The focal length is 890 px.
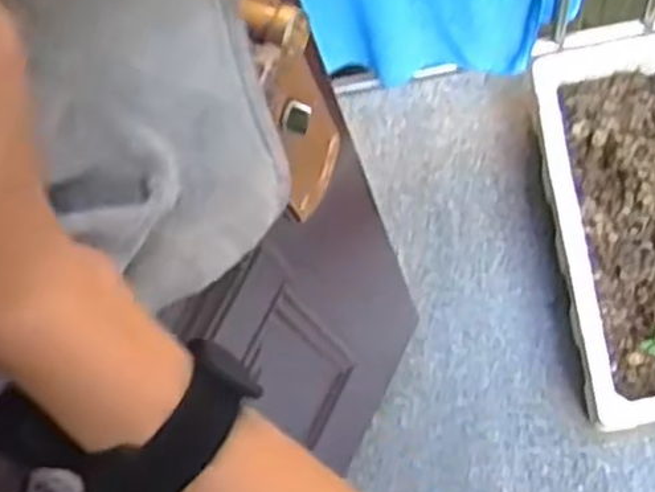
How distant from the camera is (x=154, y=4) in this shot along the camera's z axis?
389 millimetres

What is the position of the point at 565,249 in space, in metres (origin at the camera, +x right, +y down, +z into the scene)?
(0.360, 0.005, 1.313)

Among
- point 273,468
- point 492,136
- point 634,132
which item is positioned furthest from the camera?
point 492,136

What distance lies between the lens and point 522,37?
1269 millimetres

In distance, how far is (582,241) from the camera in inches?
50.99

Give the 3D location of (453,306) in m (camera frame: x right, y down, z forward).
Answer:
(0.207, 0.099, 1.442)

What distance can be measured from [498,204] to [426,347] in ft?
0.88

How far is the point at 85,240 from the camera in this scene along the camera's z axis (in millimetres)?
332

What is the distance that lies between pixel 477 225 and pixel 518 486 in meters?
0.43

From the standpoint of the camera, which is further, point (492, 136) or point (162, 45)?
point (492, 136)

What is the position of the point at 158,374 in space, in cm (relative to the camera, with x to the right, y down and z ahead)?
(-5.4, 4.3, 30.2)

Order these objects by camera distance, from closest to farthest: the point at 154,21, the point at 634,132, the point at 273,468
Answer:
the point at 273,468 < the point at 154,21 < the point at 634,132

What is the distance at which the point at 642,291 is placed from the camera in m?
1.26

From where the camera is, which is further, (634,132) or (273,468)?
(634,132)

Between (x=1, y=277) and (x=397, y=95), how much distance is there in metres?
1.33

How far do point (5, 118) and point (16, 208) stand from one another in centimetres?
2.6

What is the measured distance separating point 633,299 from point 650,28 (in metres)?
0.42

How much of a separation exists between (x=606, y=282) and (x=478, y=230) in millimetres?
261

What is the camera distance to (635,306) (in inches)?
49.74

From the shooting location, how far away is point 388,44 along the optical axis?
1.28 m

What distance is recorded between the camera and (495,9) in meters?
1.22

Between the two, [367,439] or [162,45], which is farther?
[367,439]

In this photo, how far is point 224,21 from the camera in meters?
0.41
